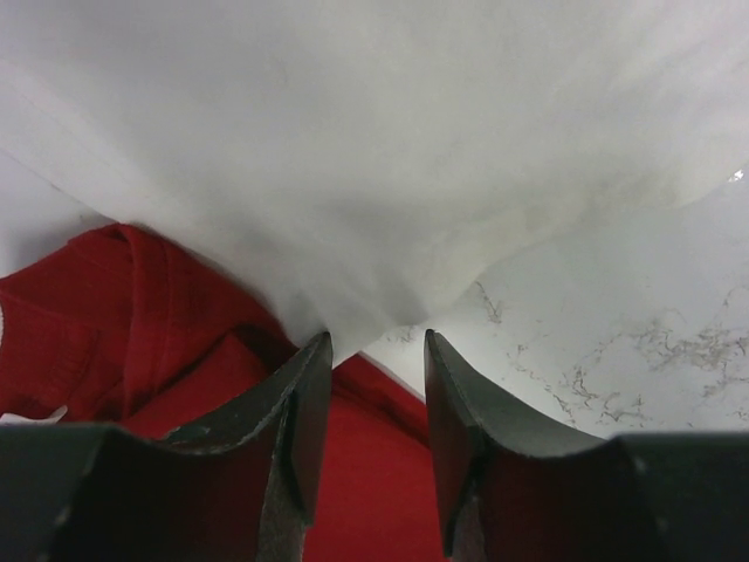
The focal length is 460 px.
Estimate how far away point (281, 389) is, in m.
0.095
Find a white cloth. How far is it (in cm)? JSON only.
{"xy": [352, 152], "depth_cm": 11.7}
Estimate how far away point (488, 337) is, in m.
0.162
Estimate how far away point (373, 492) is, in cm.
18.5
